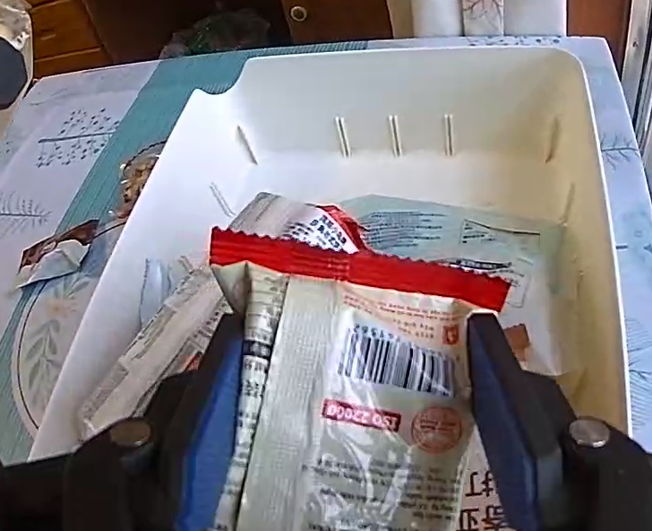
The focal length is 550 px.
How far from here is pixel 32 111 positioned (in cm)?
56.5

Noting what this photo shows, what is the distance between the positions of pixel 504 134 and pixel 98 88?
44.4 centimetres

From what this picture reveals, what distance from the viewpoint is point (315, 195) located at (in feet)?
1.256

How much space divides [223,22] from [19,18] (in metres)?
1.426

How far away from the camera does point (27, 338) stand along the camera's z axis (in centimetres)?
37.3

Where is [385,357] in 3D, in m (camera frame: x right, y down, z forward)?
(0.012, 0.020, 0.115)

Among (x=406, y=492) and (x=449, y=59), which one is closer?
(x=406, y=492)

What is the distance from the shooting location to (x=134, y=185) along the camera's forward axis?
0.392m

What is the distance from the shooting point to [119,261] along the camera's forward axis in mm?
273

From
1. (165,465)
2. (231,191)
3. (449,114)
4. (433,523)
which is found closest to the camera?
(165,465)

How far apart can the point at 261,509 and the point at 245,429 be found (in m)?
0.017

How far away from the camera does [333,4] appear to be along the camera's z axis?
97.4cm

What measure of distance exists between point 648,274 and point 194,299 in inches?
10.07

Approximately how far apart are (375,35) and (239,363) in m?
1.027

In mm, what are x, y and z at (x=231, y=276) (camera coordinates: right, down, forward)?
(-22, 3, 124)

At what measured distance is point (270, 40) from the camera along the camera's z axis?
1.414 m

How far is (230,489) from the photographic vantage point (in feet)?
0.344

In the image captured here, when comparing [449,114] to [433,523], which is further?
[449,114]

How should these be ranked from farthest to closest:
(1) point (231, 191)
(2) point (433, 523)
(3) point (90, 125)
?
(3) point (90, 125) > (1) point (231, 191) > (2) point (433, 523)

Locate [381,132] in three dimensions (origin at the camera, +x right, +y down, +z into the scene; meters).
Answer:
(0.039, -0.093, 0.374)

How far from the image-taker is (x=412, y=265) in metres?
0.123

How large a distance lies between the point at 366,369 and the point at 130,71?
55.0 cm
